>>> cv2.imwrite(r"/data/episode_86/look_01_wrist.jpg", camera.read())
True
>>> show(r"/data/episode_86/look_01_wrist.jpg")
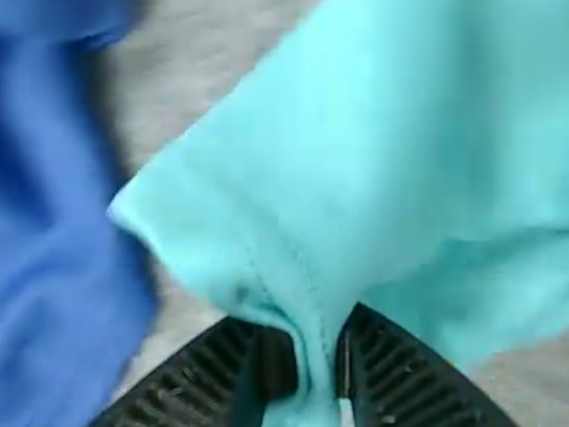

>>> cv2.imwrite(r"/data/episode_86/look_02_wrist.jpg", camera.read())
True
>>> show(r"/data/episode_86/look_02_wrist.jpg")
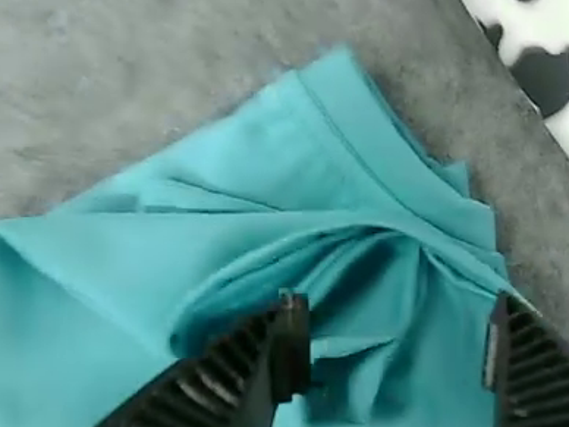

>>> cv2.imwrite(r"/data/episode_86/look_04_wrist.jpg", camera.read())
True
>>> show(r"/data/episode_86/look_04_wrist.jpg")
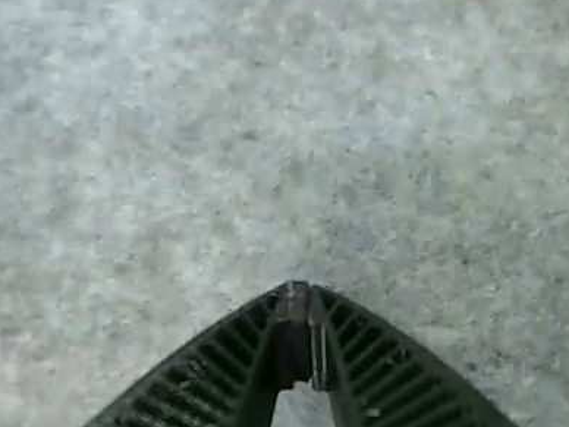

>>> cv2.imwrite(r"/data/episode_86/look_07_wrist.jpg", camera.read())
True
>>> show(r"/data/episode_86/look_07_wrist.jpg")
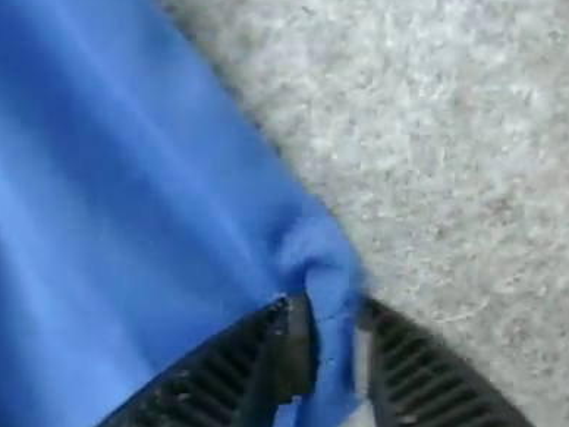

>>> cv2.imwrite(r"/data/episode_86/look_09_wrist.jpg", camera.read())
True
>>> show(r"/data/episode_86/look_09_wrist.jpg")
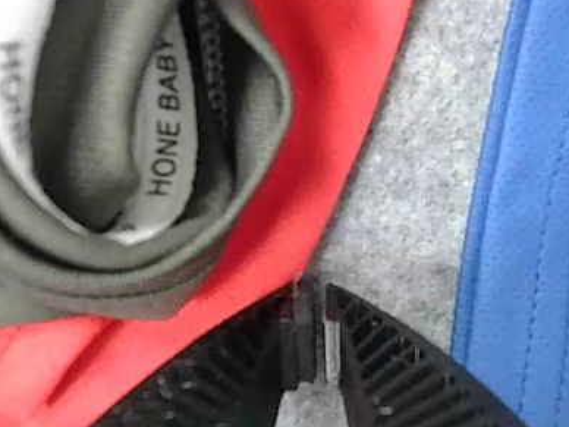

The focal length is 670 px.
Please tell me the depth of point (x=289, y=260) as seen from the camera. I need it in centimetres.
Point (x=289, y=260) lies at roughly 12.0 centimeters from the camera.
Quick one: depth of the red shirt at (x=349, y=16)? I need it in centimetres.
The camera is separated from the red shirt at (x=349, y=16) by 11.5 centimeters.
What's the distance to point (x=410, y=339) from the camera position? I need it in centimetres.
From where the picture was taken, point (x=410, y=339) is about 10.4 centimeters away.
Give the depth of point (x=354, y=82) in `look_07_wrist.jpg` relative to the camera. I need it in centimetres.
The depth of point (x=354, y=82) in `look_07_wrist.jpg` is 11.4 centimeters.
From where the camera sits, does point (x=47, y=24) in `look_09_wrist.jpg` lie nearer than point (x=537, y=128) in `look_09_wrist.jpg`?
yes
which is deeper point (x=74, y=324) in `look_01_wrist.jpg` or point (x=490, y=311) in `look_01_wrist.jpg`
Between point (x=74, y=324) in `look_01_wrist.jpg` and point (x=490, y=311) in `look_01_wrist.jpg`, the more distant from the lens is point (x=74, y=324) in `look_01_wrist.jpg`.
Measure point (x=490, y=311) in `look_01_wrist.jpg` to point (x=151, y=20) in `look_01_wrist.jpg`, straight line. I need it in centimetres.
The 3D distance between point (x=490, y=311) in `look_01_wrist.jpg` and point (x=151, y=20) in `look_01_wrist.jpg` comes to 12.9 centimeters.
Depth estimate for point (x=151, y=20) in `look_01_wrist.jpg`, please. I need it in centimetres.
Looking through the camera, point (x=151, y=20) in `look_01_wrist.jpg` is about 19.8 centimeters away.
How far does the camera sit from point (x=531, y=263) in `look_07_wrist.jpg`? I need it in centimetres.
The picture puts point (x=531, y=263) in `look_07_wrist.jpg` at a depth of 11.8 centimeters.
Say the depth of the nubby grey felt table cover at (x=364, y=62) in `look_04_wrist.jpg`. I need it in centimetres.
The z-distance from the camera to the nubby grey felt table cover at (x=364, y=62) in `look_04_wrist.jpg` is 12.5 centimeters.
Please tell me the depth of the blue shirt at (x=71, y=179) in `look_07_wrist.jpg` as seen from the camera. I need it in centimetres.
The blue shirt at (x=71, y=179) in `look_07_wrist.jpg` sits 11.5 centimeters from the camera.
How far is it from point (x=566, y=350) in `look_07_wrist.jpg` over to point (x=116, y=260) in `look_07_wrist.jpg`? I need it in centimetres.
Taking depth into account, point (x=566, y=350) in `look_07_wrist.jpg` and point (x=116, y=260) in `look_07_wrist.jpg` are 8.2 centimeters apart.
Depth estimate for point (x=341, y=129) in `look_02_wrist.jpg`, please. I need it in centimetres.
Seen from the camera, point (x=341, y=129) in `look_02_wrist.jpg` lies at a depth of 19.2 centimeters.
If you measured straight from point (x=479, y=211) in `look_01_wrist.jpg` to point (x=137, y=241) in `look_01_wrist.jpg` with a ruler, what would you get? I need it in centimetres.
Taking depth into account, point (x=479, y=211) in `look_01_wrist.jpg` and point (x=137, y=241) in `look_01_wrist.jpg` are 10.4 centimeters apart.
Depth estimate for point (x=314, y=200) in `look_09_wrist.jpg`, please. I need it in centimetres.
Looking through the camera, point (x=314, y=200) in `look_09_wrist.jpg` is about 11.8 centimeters away.
